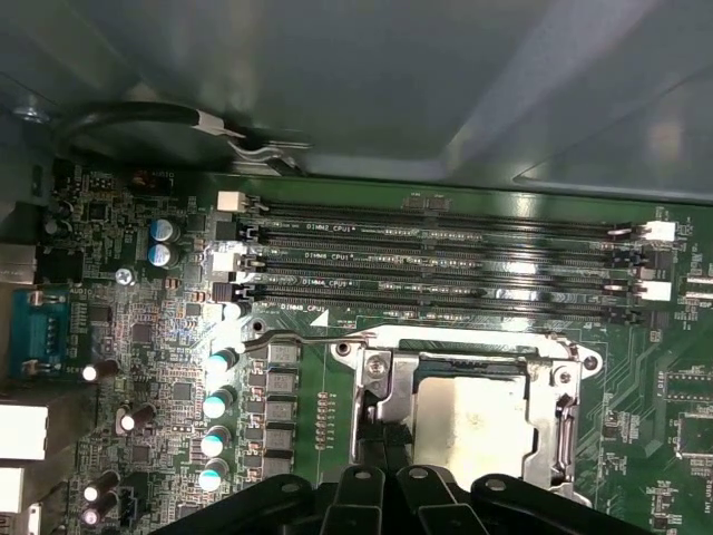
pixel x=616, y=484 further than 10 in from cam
No
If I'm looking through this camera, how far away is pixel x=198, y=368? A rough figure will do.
7 in or so.
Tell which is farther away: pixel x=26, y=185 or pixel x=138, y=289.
Farther: pixel x=138, y=289
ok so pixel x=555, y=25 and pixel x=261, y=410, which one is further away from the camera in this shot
Pixel x=261, y=410 sits farther back.
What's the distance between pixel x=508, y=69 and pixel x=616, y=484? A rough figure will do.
Around 6 in.
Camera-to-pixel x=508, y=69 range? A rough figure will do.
That's 3 in.
